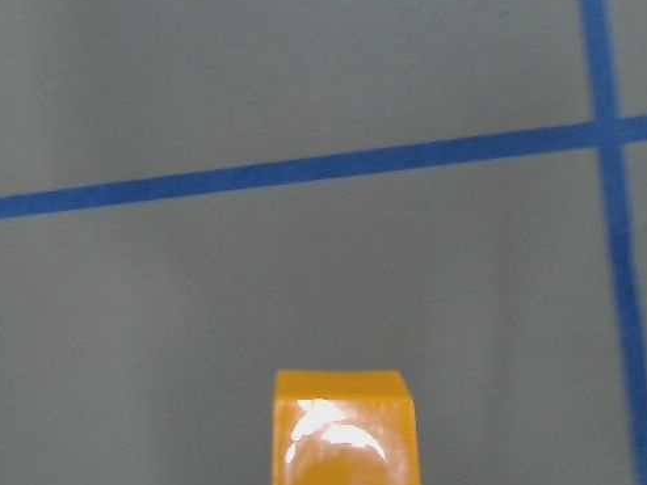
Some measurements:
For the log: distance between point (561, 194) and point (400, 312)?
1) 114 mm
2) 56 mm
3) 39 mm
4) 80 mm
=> 4)
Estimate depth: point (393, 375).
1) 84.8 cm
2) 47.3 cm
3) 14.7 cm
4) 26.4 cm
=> 3)
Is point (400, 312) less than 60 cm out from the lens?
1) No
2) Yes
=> 2)
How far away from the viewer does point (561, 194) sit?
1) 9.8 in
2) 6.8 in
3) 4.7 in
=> 1)
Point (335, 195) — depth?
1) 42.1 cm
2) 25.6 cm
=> 2)
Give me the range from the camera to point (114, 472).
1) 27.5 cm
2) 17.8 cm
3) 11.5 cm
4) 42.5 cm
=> 1)
